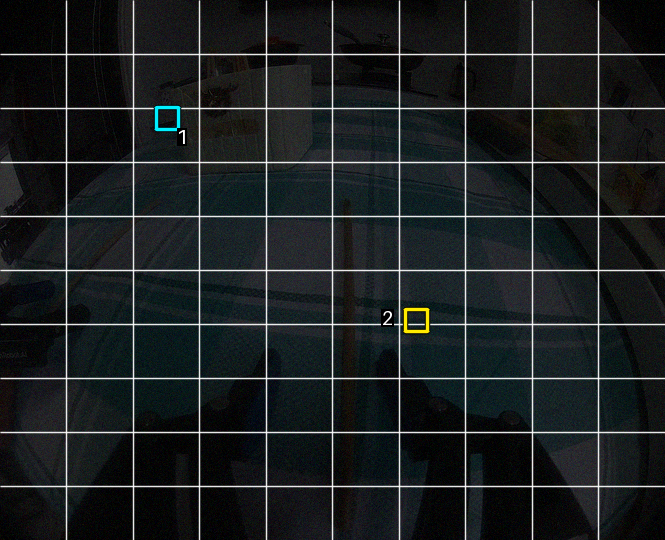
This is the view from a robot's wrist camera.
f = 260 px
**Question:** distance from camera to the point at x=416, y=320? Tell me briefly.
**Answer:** Somewhere near 0.141 m.

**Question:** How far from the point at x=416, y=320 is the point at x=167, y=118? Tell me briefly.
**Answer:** Around 0.983 m, point to point.

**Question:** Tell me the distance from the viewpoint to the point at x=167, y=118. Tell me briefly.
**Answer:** 0.612 m.

